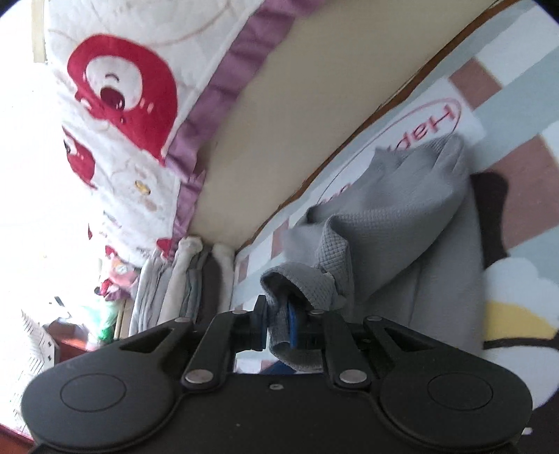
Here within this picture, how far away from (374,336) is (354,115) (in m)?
0.346

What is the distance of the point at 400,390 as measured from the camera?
0.049m

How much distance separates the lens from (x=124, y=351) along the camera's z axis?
62 millimetres

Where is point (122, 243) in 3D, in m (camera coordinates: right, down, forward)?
(-0.548, 0.000, 0.838)

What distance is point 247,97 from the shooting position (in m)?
0.327

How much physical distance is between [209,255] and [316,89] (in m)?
0.565

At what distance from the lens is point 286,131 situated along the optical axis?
379 millimetres

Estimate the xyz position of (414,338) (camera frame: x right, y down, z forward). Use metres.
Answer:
(0.046, 0.031, 0.072)

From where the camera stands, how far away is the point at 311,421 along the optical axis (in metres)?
0.045

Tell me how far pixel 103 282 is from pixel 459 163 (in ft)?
4.434

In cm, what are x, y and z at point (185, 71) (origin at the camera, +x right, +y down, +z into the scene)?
(-11.7, -22.9, 27.7)

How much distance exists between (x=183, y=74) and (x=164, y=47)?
5.1 cm

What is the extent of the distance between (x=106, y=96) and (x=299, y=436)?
446 millimetres

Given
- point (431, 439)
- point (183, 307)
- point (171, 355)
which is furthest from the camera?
point (183, 307)

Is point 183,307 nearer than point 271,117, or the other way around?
point 271,117

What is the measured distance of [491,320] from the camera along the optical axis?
130 millimetres

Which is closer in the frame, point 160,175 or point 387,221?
point 387,221

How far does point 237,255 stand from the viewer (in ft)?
2.534

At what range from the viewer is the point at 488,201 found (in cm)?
15.3

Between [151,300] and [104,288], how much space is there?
2.227ft

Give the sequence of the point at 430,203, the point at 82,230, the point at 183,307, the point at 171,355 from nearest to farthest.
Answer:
the point at 171,355, the point at 430,203, the point at 183,307, the point at 82,230

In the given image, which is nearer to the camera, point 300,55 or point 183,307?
point 300,55

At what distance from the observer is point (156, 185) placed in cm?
51.0
